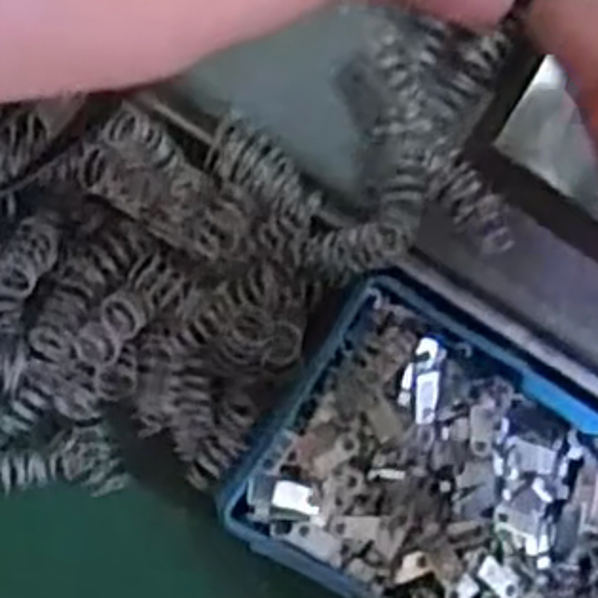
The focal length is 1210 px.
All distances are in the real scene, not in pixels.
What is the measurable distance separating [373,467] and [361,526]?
0.050 ft

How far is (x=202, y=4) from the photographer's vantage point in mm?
154

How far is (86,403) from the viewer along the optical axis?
29.1 centimetres

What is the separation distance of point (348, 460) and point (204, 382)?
4.0 centimetres

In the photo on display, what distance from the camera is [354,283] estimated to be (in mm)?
288

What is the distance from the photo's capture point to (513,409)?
304 millimetres

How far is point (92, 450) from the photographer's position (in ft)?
0.96

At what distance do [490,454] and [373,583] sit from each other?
4.4cm

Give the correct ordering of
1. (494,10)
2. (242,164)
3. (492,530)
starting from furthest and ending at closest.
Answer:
1. (492,530)
2. (242,164)
3. (494,10)

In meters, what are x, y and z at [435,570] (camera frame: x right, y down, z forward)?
(0.034, 0.067, 0.300)

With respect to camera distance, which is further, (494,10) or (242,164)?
(242,164)

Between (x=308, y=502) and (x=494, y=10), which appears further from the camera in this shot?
(x=308, y=502)

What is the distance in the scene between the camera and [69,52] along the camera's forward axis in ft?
0.48

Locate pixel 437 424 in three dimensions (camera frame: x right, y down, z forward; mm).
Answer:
(34, 31, 301)

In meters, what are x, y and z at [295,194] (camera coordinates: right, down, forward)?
(-0.001, -0.023, 0.279)

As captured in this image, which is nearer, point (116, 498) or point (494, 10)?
point (494, 10)

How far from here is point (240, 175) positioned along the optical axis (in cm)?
27.6

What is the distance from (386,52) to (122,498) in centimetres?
12.6

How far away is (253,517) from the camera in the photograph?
0.29 m

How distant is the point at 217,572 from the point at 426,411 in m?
0.07

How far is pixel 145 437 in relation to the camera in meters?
0.30

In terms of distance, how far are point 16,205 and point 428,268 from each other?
9.9cm

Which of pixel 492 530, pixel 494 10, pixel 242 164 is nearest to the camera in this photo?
pixel 494 10
